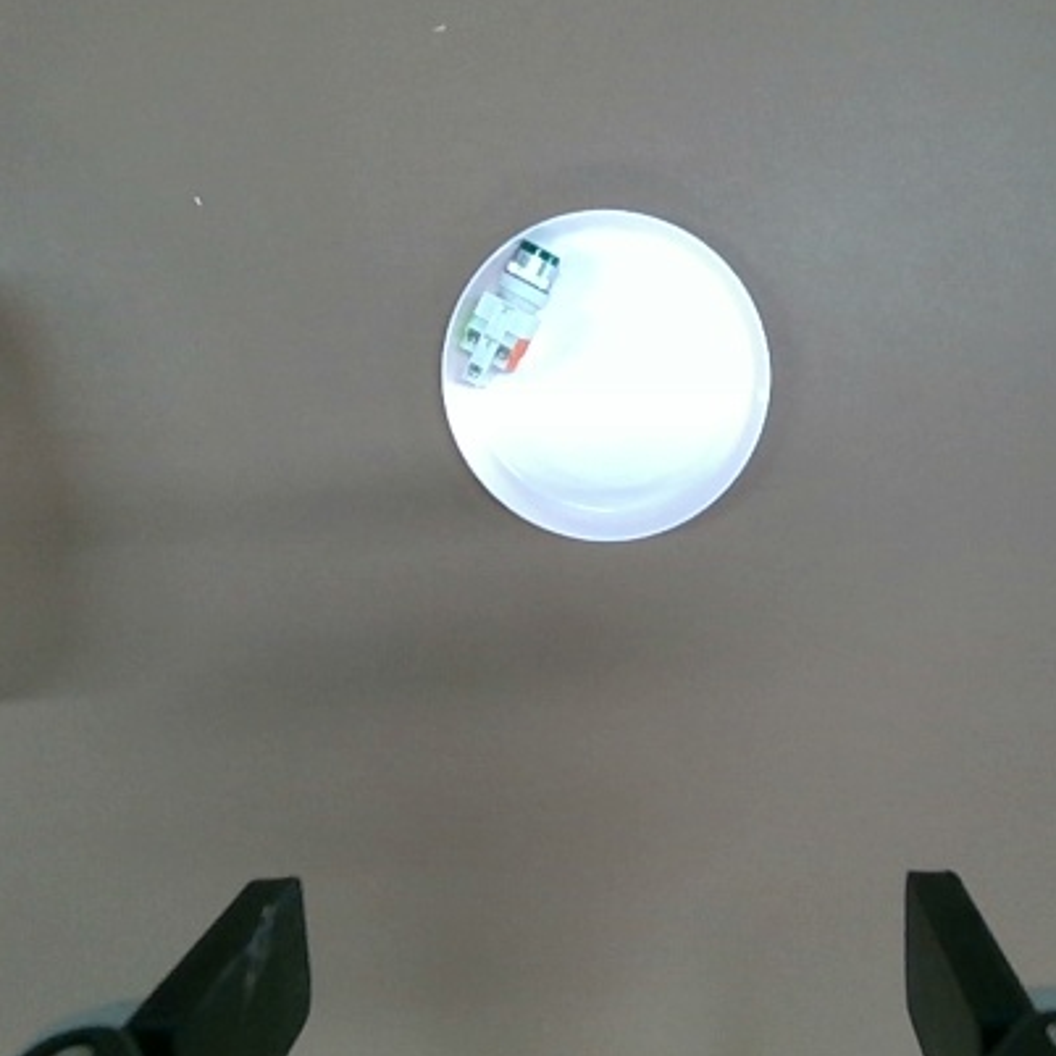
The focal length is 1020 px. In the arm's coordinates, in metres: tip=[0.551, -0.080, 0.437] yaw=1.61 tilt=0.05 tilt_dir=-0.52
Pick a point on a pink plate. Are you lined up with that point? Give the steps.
Pink plate: at (642, 455)
Going straight down, the gripper lands at: (667, 508)
Error right in the image ≈ -0.014 m
Error up in the image ≈ 0.030 m
Image right, in the arm's axes = (cos(yaw), sin(yaw)) = (cos(1.61), sin(1.61)) = (-0.039, 0.999)
Image up, in the arm's axes = (-sin(yaw), cos(yaw)) = (-0.999, -0.039)
Move = error right × image right + error up × image up = -0.014 × (-0.039, 0.999) + 0.030 × (-0.999, -0.039) = (-0.029, -0.015) m
New position = tip + move = (0.551, -0.080) + (-0.029, -0.015) = (0.522, -0.095) m
Distance to move = √((-0.029)² + (-0.015)²) = 0.033 m
Lined up (within 0.02 m)? 0.033 ≥ 0.02, so no
